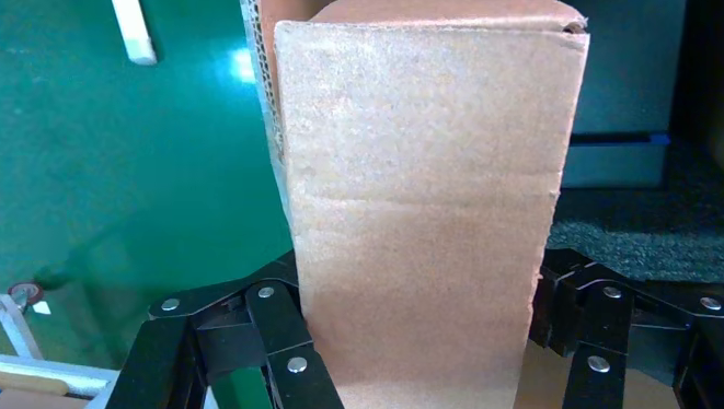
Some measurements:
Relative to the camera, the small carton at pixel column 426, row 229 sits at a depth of 10.4cm.
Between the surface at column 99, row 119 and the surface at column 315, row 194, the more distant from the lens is the surface at column 99, row 119.
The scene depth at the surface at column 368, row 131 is 9.5cm.
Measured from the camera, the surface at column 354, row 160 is 9.8cm away.
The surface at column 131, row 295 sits 160.8cm from the camera.
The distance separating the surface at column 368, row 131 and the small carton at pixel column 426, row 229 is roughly 2.5cm.
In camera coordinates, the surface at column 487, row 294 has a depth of 11.0cm.
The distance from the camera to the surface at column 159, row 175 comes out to 129.9cm.
